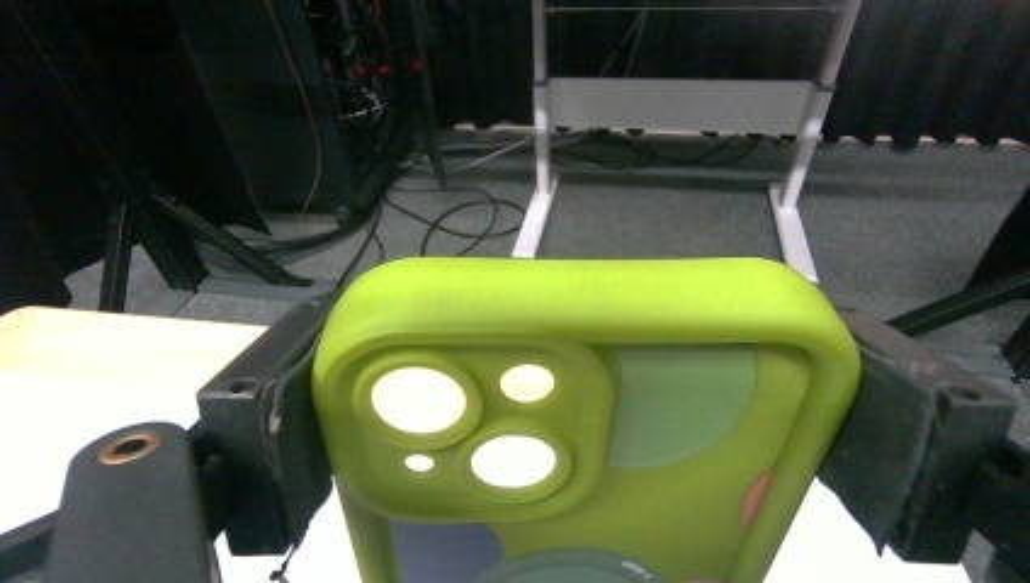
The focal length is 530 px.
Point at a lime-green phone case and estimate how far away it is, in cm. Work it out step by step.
Pixel: (581, 409)
Edge pixels: (321, 421), (839, 421)
Span in pixels = 839 - 321 = 518 px
Physical span ≈ 7.3 cm
Depth = focal length * physical span / span in pixels = 530 * 7.3 / 518 = 7.5 cm
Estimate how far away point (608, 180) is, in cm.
182.7
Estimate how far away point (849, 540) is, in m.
0.315
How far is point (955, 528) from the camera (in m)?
0.069
